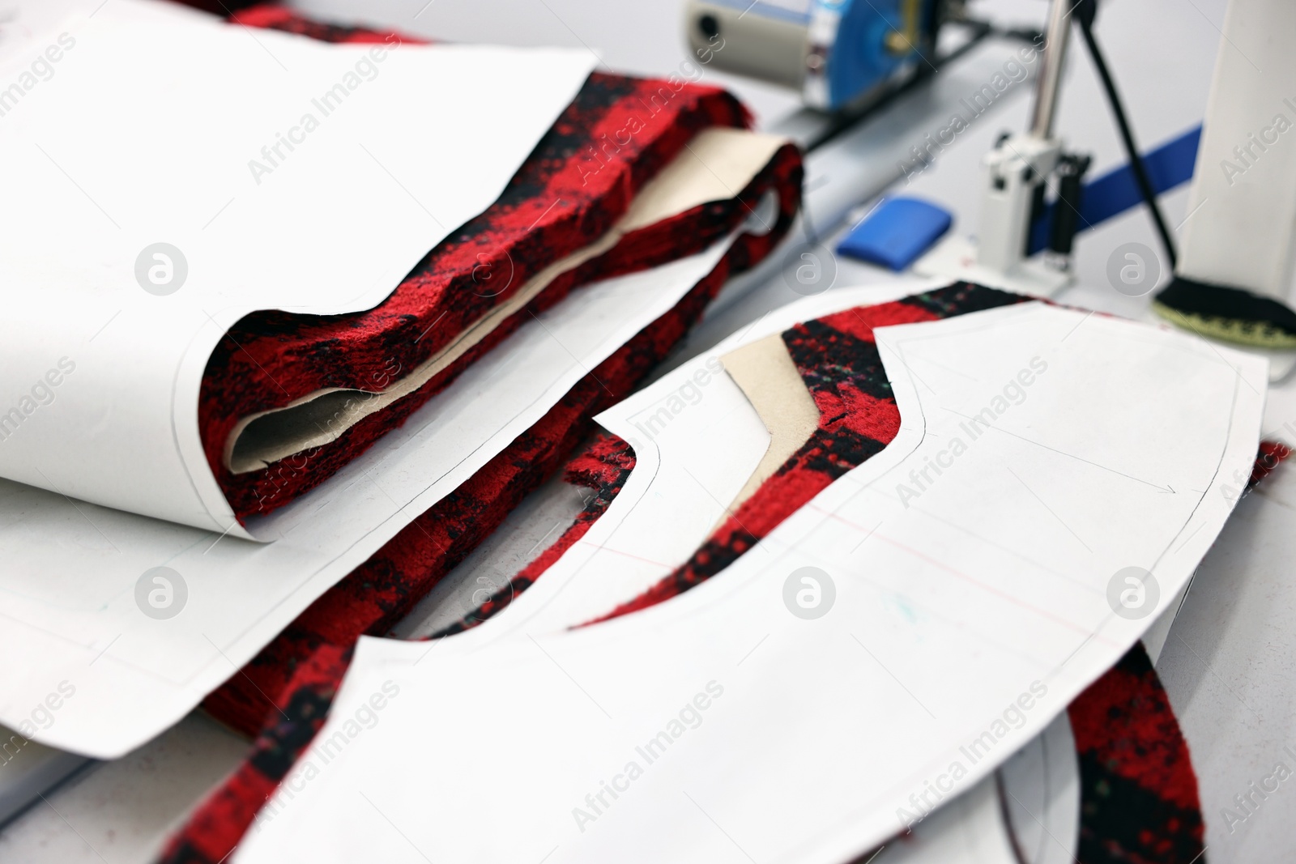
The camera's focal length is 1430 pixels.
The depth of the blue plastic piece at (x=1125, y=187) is 83.6 centimeters.
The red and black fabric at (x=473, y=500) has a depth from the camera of 64.7 centimeters.
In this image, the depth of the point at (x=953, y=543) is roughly 56.9 centimeters.
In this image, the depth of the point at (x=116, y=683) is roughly 55.3 centimeters.
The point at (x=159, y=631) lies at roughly 56.8 centimeters from the camera.
